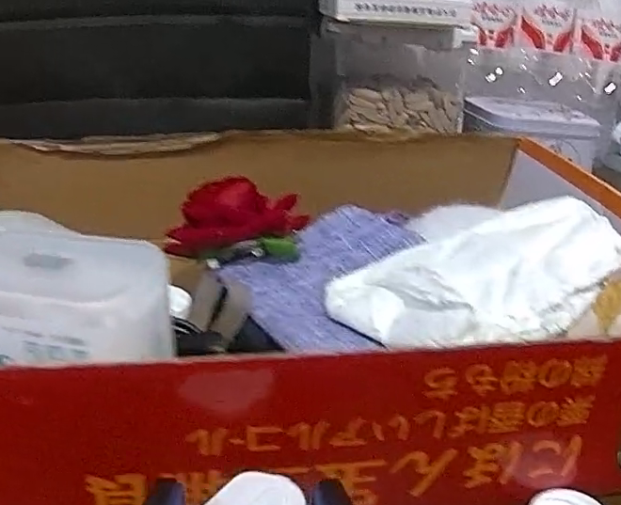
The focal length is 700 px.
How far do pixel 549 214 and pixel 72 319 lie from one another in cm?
18.8

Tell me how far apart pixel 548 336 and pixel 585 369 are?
2.7 cm

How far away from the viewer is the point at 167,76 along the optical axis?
1.618 feet

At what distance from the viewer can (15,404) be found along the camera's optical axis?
16.1cm

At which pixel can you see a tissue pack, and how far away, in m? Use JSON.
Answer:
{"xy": [50, 301], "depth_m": 0.175}

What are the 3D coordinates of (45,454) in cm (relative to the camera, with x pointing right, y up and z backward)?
(-7.0, -5.3, -17.0)

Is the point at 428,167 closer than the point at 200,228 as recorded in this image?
No

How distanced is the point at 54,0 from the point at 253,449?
40.4 centimetres

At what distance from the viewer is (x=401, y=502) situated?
0.20 m

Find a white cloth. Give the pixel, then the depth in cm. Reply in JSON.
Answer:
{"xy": [483, 273], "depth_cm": 24.6}

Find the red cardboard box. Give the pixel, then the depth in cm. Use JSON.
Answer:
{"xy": [22, 433], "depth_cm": 16.6}

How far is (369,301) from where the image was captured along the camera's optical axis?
251mm

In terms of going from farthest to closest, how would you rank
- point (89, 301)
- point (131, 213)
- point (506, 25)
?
point (506, 25)
point (131, 213)
point (89, 301)

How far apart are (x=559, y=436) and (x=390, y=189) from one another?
8.82 inches

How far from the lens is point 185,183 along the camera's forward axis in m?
0.38

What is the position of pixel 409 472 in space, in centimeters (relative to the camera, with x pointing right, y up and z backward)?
(3.0, -6.4, -19.8)

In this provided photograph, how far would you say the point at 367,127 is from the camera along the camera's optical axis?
525mm

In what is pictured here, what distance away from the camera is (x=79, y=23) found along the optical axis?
18.51 inches

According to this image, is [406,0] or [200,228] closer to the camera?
[200,228]

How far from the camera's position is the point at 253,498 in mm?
148
